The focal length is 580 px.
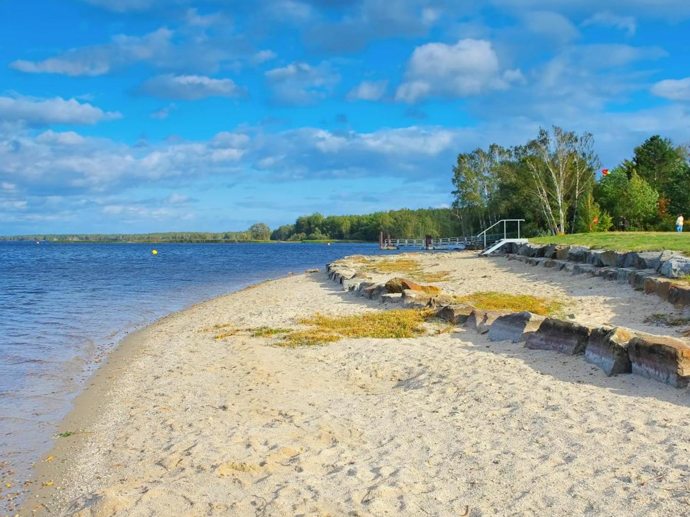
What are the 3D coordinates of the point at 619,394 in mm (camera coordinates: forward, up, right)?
(6905, -1649, 3331)

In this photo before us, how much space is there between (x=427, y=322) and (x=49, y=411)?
294 inches

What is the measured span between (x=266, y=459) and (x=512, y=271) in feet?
67.3

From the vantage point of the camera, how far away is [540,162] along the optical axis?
5340 cm

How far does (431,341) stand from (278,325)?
16.8ft

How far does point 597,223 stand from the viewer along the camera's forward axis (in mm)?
43911

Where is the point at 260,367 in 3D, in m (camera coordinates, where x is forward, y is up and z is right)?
(10.51, -1.95, -1.49)

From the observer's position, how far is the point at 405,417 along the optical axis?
7.20m

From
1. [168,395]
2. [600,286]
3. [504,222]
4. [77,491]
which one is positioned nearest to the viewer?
[77,491]

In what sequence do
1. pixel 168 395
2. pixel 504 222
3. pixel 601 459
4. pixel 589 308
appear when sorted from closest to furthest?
pixel 601 459
pixel 168 395
pixel 589 308
pixel 504 222

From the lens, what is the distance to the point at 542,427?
6.19 metres

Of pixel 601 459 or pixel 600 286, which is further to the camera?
pixel 600 286

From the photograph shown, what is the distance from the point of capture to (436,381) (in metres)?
8.57

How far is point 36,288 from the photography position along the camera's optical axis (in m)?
31.3

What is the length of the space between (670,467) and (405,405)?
11.4ft

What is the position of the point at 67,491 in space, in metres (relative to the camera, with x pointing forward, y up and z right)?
(6.09, -2.36, -2.79)

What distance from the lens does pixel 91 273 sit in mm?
45053

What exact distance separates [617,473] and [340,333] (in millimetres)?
8594

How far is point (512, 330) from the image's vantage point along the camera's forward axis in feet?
33.8

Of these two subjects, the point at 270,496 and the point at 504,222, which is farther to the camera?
the point at 504,222

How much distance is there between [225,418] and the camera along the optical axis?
306 inches

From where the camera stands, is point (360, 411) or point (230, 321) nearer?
point (360, 411)

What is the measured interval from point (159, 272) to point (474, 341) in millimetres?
39957
